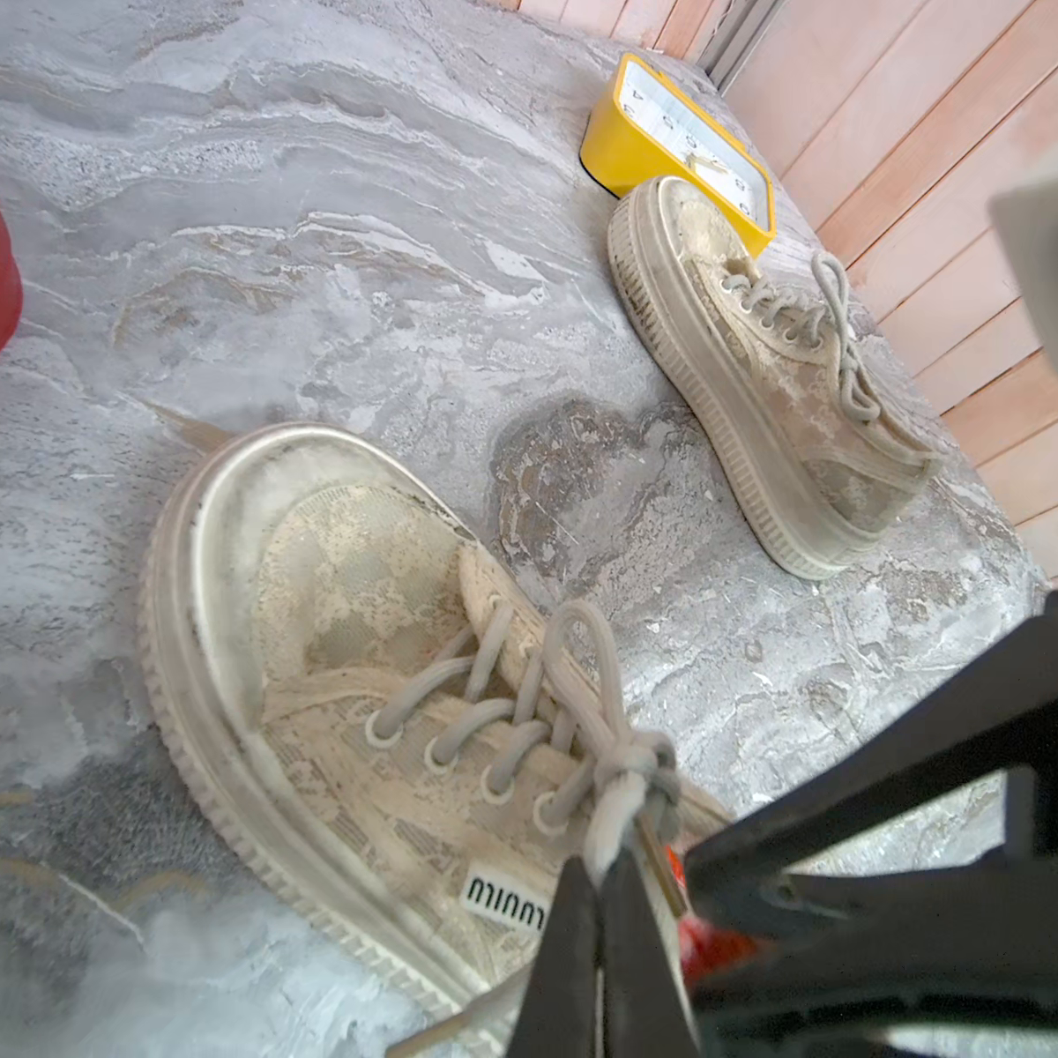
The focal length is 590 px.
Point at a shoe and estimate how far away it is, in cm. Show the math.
Location: (752, 346)
Opposite edges: (667, 176), (880, 539)
Apparent span = sqrt((880 - 667)^2 + (539 - 176)^2) = 421 px
Physical span ≈ 22.8 cm
Depth = focal length * physical span / apparent span = 590 * 22.8 / 421 = 32.0 cm
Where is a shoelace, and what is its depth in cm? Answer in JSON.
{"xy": [805, 310], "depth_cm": 32.0}
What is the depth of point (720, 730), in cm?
26.6
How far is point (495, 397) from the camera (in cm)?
27.5
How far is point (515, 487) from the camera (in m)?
0.259
